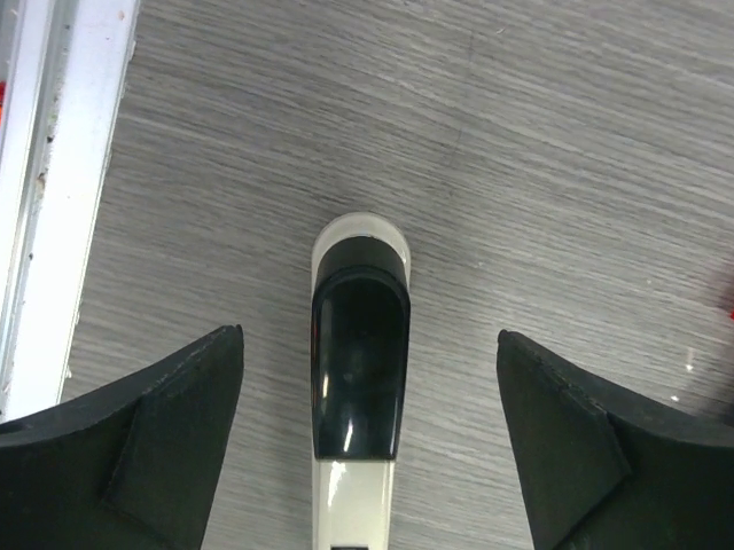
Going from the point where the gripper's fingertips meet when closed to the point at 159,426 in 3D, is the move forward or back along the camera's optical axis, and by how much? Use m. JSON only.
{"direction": "back", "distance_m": 0.058}

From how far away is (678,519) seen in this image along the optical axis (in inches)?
2.37

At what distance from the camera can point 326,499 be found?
0.159 metres

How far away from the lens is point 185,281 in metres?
0.191

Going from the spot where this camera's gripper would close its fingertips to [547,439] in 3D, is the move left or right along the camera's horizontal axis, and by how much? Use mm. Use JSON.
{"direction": "right", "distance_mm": 37}

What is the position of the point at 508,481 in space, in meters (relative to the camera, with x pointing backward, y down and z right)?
(-0.212, 0.090, 0.062)

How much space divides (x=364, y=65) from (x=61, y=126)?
11.1cm

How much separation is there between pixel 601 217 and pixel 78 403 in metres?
0.180

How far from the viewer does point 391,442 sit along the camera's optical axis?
148 mm

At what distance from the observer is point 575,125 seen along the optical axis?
183mm

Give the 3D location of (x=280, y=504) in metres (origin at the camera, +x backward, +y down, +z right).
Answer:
(-0.212, 0.099, -0.037)

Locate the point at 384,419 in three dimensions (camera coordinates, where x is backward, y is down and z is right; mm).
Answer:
(-145, 42, 5)

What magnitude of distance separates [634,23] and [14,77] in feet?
0.734

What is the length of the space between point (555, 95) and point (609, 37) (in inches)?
1.09

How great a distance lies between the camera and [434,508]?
8.44 inches

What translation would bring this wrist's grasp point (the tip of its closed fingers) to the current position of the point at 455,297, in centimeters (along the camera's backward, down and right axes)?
(-4.5, -1.0, 3.4)

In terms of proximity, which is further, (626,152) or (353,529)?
(626,152)

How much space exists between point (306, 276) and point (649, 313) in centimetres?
13.9

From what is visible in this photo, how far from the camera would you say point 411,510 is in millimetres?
214

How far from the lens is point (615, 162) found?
7.30 inches

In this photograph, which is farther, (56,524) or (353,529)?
(353,529)

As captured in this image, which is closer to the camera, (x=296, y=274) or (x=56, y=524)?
(x=56, y=524)

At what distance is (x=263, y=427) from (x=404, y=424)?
0.191 ft

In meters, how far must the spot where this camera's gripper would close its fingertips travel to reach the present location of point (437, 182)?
0.070

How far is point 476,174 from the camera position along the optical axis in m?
0.185

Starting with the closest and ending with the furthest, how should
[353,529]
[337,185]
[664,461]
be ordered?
[664,461], [353,529], [337,185]

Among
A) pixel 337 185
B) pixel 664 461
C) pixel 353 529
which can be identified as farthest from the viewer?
pixel 337 185
